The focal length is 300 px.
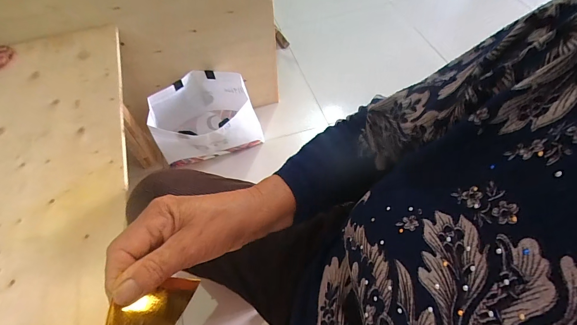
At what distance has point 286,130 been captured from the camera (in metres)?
1.172

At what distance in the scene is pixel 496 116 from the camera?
0.197 meters

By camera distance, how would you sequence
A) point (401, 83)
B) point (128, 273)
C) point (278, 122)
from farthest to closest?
point (401, 83) → point (278, 122) → point (128, 273)

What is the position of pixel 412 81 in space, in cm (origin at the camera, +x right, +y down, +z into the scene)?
(105.2, -69.1, 253.6)

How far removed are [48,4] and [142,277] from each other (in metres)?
0.826

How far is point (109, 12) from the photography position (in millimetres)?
769

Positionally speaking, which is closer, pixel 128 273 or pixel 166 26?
pixel 128 273

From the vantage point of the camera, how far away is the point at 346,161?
13.25 inches

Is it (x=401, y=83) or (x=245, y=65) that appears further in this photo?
(x=401, y=83)

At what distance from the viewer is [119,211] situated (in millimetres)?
495

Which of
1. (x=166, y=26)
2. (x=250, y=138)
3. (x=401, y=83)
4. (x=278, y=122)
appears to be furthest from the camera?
(x=401, y=83)

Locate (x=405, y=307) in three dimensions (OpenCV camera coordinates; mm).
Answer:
(77, 96, 198)

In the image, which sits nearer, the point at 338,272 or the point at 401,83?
the point at 338,272

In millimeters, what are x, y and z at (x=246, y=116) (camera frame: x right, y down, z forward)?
(-133, -146, 944)

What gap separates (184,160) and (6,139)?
1.503 ft

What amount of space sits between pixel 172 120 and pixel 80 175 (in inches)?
20.00

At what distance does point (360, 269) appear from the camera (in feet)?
0.766

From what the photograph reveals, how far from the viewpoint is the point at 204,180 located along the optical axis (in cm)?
48.3

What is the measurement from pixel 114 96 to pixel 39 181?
21.6 centimetres

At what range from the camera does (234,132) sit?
2.893 ft

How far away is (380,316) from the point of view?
0.207m

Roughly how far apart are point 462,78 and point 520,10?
269.1 centimetres

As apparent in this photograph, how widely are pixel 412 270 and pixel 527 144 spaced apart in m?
0.105
